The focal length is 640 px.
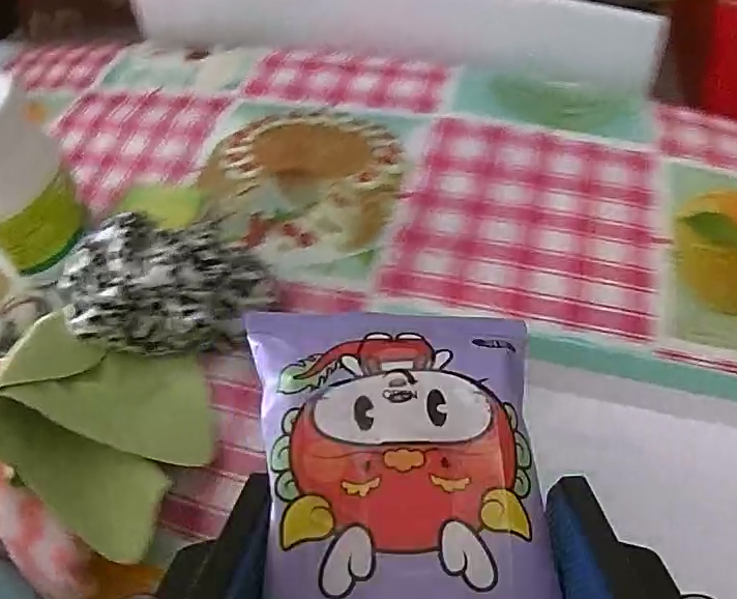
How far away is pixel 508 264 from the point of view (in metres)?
0.28

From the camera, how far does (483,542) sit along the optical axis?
97 mm

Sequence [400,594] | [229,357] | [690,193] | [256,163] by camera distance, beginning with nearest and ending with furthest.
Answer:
[400,594] → [229,357] → [690,193] → [256,163]

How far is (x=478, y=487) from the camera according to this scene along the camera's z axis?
0.10m

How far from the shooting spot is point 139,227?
0.784 ft

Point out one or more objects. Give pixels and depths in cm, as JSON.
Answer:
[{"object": "green cloth", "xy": [99, 431], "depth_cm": 20.6}, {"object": "leopard-print scrunchie", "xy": [156, 286], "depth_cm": 23.1}, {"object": "white board", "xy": [400, 17], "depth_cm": 40.0}, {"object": "white pill bottle", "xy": [6, 182], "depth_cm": 24.5}]

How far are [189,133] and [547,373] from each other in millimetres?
244

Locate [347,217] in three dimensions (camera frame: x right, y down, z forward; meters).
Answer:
(-0.010, -0.039, 0.303)

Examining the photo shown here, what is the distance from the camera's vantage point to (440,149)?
1.062 feet

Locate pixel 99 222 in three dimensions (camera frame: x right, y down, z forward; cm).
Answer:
(-14.5, -4.2, 31.9)

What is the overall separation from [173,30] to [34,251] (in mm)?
271

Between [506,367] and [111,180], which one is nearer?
[506,367]

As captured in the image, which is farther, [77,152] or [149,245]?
[77,152]

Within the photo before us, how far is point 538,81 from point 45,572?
0.35 metres

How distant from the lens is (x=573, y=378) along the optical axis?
0.23m

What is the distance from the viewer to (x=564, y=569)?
0.10m

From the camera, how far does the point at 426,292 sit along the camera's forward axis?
10.67 inches

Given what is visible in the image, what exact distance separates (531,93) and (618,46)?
83mm
